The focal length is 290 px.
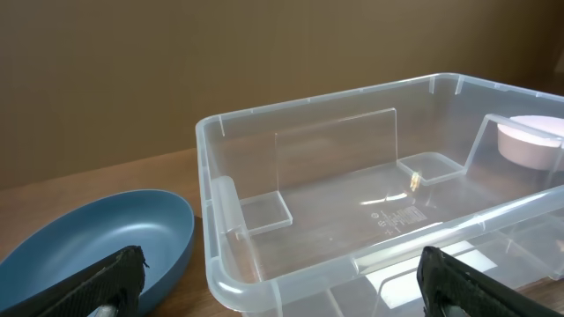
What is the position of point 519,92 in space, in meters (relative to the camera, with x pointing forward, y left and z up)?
(0.340, -0.284, 0.080)

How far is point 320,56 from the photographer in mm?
609

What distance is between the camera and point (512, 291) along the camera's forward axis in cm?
6.5

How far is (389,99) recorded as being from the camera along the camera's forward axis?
1.369 feet

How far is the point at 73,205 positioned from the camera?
465mm

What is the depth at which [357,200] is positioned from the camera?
0.40 m

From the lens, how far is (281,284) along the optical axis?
134 millimetres

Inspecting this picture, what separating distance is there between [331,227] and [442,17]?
594mm

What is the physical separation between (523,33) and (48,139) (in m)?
1.13

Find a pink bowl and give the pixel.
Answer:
(529, 140)

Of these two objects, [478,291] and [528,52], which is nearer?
[478,291]

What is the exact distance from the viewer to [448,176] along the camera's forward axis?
0.42 m

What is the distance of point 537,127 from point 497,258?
0.18 metres

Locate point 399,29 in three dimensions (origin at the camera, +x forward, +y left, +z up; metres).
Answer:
(0.635, -0.260, 0.290)

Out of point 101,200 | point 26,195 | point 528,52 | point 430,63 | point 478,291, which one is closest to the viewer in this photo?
point 478,291

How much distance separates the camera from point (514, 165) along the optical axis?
1.175 feet

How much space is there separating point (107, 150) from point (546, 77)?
111.1cm

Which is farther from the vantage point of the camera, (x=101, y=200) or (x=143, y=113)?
(x=143, y=113)
